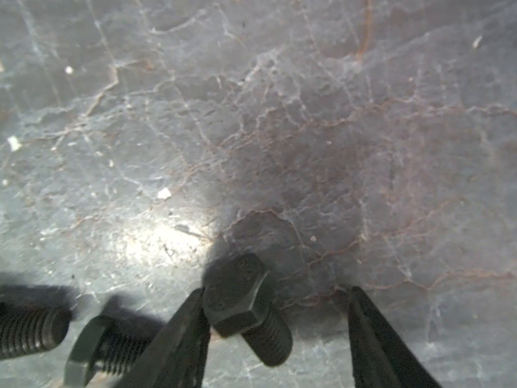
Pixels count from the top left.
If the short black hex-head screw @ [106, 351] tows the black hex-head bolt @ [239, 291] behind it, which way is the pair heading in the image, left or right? left
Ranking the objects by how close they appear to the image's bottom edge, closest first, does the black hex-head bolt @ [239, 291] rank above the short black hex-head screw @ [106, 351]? no
